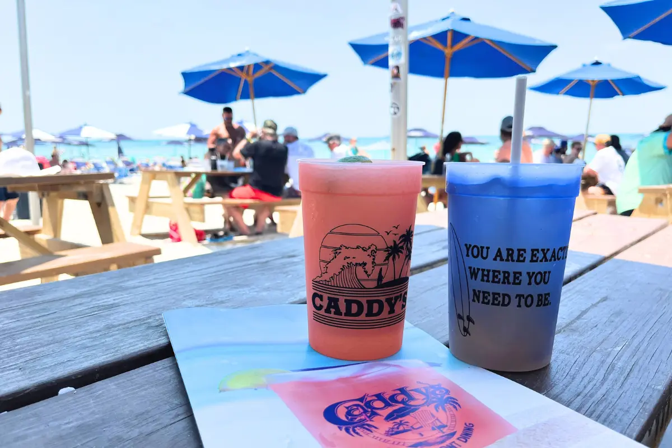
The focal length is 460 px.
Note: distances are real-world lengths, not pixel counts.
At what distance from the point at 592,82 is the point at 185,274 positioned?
8270 mm

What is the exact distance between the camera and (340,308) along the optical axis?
491 mm

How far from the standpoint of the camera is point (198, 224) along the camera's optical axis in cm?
591

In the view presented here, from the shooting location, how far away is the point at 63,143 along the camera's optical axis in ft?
66.3

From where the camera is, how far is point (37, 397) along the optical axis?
16.5 inches

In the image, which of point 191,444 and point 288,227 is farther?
point 288,227

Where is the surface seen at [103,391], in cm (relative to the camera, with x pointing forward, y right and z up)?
(42, -22, -16)

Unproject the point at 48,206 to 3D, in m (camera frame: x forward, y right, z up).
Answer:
(3.14, -1.97, 0.12)

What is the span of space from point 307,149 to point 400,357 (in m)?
5.39

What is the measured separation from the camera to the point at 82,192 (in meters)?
2.68

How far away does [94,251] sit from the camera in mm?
2041

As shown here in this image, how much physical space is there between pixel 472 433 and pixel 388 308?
164 mm

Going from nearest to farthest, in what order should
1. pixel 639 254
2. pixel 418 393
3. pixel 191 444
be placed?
pixel 191 444 < pixel 418 393 < pixel 639 254

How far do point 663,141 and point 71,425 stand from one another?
4.37 m

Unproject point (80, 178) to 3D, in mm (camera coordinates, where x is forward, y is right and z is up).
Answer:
(2357, -1314, 232)

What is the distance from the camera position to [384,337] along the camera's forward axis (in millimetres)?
504

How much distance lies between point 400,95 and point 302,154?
2585 mm

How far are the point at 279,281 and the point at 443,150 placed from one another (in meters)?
4.84

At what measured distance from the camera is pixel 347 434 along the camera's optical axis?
351 mm

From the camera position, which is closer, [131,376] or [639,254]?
[131,376]

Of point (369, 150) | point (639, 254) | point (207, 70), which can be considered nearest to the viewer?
point (639, 254)

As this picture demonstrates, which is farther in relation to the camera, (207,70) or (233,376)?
(207,70)

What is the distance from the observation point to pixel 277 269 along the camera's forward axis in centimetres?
91
